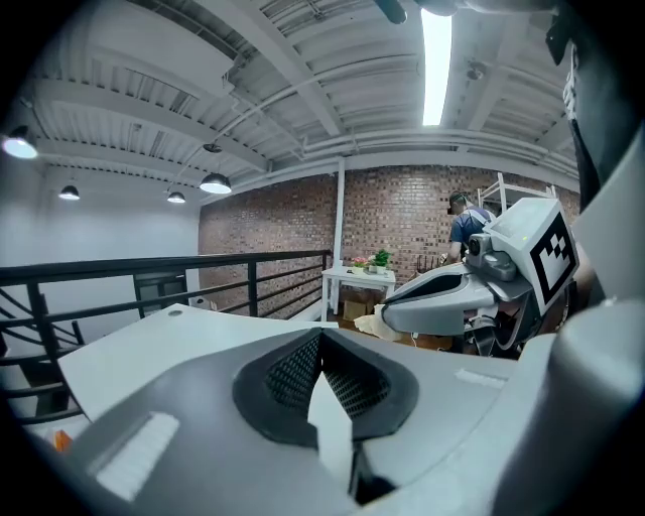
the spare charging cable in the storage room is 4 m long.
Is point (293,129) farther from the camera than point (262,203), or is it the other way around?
Point (262,203)
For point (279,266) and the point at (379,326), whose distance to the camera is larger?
Point (279,266)
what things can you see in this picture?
a black railing, a brick wall, hanging lamps, a white table with plants on it, a person, and some robot parts.
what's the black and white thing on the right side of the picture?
it's a square marker with a blocky pattern, stuck on a white box-shaped part.
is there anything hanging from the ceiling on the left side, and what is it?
yes, dark pendant lamps
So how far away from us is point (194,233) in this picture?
4.84 m
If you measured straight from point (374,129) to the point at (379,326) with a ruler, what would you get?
2.89 m
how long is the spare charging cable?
4 m
